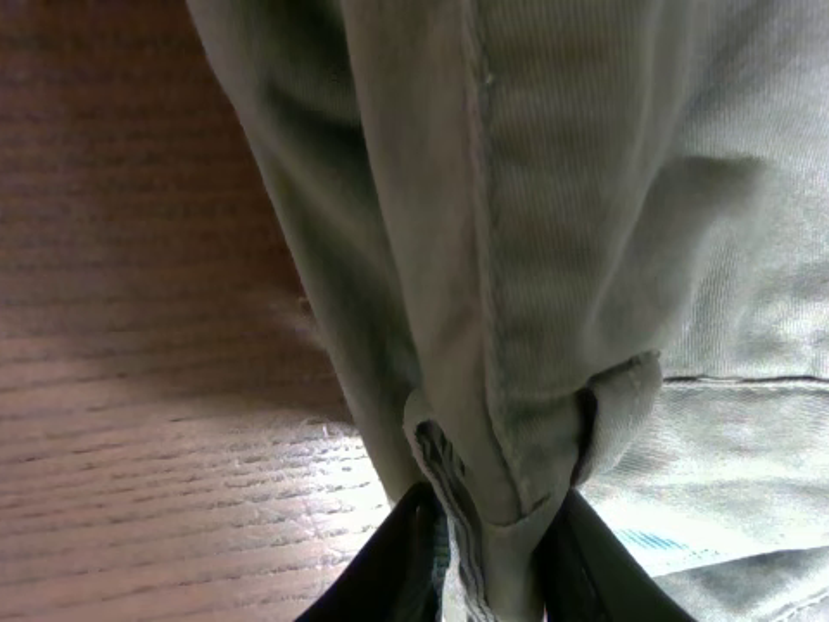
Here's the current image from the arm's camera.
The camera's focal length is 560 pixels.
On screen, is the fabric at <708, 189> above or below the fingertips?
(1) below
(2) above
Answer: 2
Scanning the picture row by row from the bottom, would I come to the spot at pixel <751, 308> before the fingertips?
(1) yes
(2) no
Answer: 2
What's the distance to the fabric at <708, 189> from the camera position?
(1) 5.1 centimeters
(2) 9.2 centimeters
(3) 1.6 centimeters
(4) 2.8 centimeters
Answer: 2
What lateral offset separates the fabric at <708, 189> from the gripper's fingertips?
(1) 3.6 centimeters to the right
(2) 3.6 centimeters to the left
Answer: 1
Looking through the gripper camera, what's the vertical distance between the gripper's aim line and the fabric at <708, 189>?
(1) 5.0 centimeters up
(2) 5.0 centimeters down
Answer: 1
